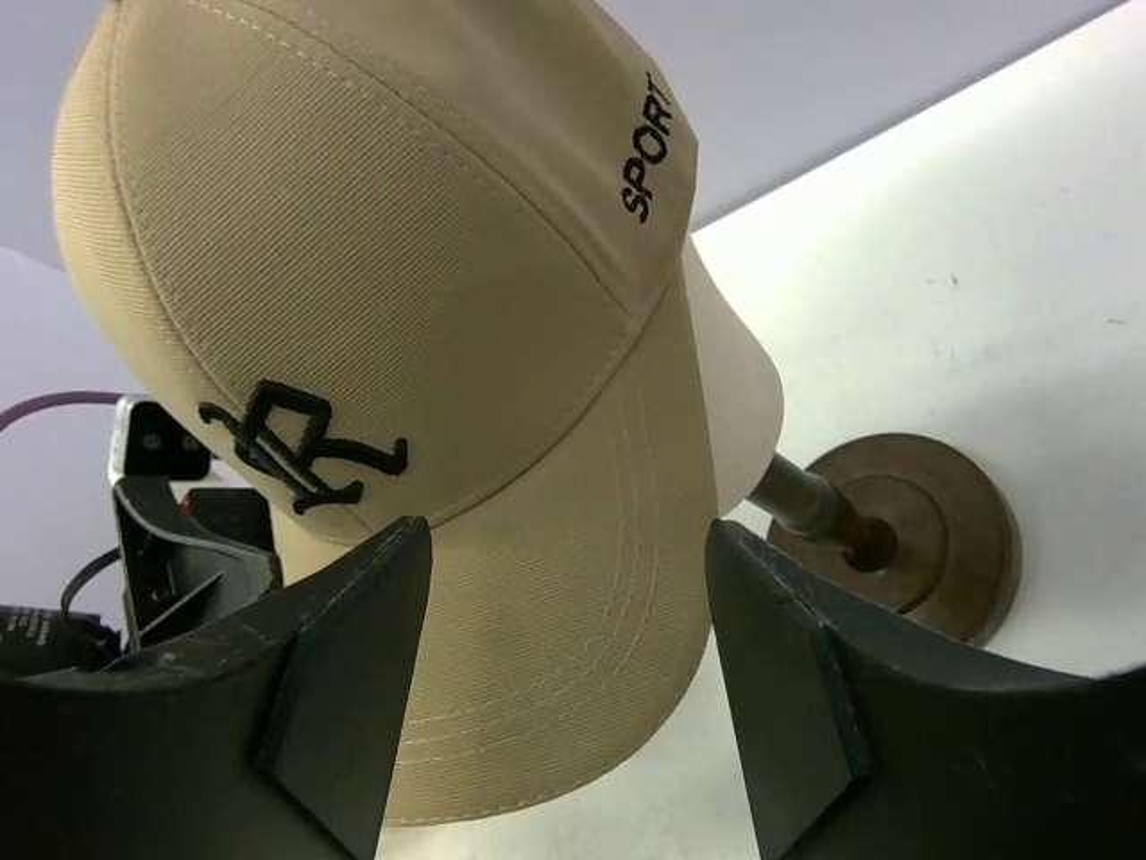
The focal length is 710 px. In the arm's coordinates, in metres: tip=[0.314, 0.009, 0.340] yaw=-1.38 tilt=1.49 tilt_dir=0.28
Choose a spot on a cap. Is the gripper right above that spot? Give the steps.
Cap: pixel (376, 233)
Where the gripper would land: (1056, 727)
Offset right in the image ≈ -0.009 m
Offset up in the image ≈ 0.058 m
Image right, in the arm's axes = (cos(yaw), sin(yaw)) = (cos(-1.38), sin(-1.38)) = (0.190, -0.982)
Image up, in the arm's axes = (-sin(yaw), cos(yaw)) = (0.982, 0.190)
Move = offset right * image right + offset up * image up = -0.009 * (0.190, -0.982) + 0.058 * (0.982, 0.190) = (0.055, 0.020) m
Target = tip + move = (0.314, 0.009) + (0.055, 0.020) = (0.369, 0.029) m
Distance to move = sqrt(0.055^2 + 0.020^2) = 0.059 m
Lined up (within 0.02 m)? 0.059 >= 0.02, so no
